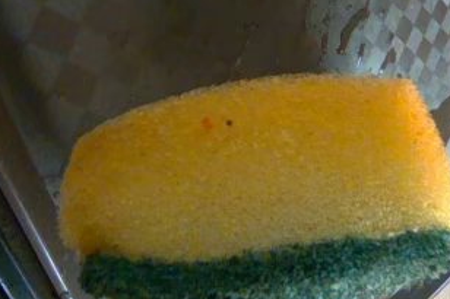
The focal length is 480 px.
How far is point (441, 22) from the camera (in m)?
0.289
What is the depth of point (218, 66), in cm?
19.4
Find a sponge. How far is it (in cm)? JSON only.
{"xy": [262, 203], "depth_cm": 6.8}
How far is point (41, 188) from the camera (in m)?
0.160
